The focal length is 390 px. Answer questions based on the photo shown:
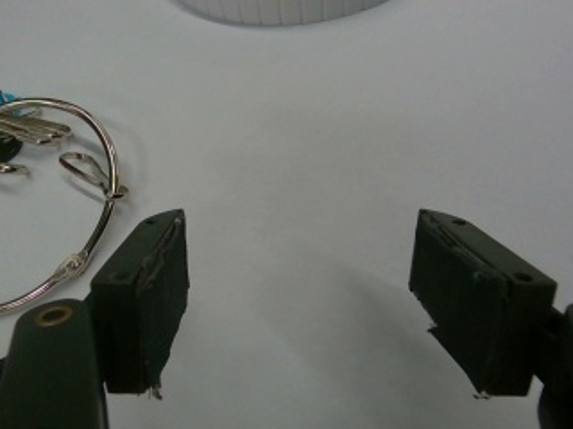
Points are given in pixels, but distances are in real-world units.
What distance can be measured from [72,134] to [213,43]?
0.08 meters

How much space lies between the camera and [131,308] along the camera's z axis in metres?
0.06

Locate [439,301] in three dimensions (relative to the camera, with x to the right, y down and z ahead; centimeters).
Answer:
(3.3, 1.9, 8.6)

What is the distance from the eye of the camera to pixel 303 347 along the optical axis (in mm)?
121

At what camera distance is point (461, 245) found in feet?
0.26

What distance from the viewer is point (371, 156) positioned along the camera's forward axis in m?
0.15

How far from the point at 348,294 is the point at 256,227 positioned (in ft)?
0.13

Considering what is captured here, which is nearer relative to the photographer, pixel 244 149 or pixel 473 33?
pixel 244 149

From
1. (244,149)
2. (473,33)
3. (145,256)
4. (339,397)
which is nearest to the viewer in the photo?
(145,256)

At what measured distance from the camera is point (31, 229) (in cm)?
14.9

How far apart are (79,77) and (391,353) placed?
0.19m

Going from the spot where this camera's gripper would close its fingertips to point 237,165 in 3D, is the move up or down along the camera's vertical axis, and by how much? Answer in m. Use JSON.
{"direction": "up", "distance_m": 0.026}

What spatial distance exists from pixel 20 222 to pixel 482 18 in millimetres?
221

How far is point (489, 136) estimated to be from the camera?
0.501ft

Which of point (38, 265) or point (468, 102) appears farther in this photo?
point (468, 102)

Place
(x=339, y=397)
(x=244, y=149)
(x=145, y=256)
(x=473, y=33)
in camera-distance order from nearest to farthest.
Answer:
1. (x=145, y=256)
2. (x=339, y=397)
3. (x=244, y=149)
4. (x=473, y=33)

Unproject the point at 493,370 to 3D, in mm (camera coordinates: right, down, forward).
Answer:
(37, 28, 71)

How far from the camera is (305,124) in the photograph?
163 mm

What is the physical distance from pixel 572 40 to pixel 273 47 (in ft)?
0.43

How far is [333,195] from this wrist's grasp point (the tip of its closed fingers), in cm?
3.9

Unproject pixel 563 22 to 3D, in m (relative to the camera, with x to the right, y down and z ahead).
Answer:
(0.122, -0.086, 0.178)

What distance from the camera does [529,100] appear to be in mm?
159

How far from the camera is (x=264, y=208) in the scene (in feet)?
0.48

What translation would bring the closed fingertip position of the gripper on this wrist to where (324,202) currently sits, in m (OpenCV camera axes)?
(0.011, -0.011, 0.032)

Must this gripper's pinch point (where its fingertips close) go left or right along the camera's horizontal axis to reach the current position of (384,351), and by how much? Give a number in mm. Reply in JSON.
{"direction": "right", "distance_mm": 26}

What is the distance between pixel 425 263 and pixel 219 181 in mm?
89
